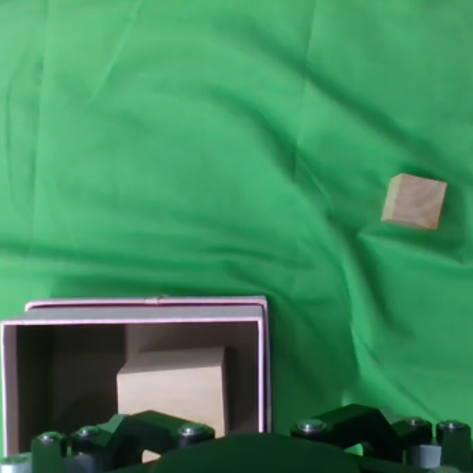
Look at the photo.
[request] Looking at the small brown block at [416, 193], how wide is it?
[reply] Approx. 3.5 cm.
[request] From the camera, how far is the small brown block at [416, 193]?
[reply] Approx. 39.9 cm.
